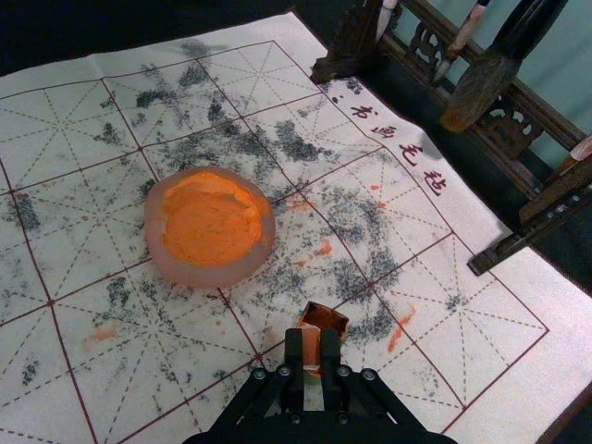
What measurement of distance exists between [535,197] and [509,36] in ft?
0.386

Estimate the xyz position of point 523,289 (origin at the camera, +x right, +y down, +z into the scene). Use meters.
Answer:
(0.184, 0.054, 0.290)

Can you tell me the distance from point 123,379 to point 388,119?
325 mm

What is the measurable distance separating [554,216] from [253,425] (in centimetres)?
25.8

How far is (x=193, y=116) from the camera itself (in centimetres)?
34.2

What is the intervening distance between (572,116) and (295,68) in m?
0.281

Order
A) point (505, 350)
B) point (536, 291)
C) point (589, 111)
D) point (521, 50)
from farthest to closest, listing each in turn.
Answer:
1. point (589, 111)
2. point (536, 291)
3. point (505, 350)
4. point (521, 50)

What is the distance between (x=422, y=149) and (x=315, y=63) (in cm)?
14.5

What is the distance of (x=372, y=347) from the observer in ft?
0.823

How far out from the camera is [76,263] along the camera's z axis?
0.822 ft

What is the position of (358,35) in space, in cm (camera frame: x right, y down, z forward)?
(6.5, -18.8, 36.5)

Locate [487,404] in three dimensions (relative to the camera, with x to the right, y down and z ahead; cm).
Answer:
(12.8, 12.2, 24.0)

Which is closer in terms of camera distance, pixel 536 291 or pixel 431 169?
pixel 536 291

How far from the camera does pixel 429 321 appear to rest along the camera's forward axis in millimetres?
266

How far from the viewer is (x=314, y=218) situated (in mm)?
296

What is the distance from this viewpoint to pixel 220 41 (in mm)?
409

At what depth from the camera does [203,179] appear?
286mm

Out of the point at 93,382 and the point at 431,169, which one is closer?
the point at 93,382

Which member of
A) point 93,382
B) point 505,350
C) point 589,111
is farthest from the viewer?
point 589,111

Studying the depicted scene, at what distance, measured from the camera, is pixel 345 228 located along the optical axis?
293 mm

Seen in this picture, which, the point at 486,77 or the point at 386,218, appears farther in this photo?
the point at 386,218

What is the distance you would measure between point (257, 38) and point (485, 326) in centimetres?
37.9

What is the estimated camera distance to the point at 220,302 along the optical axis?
0.824ft
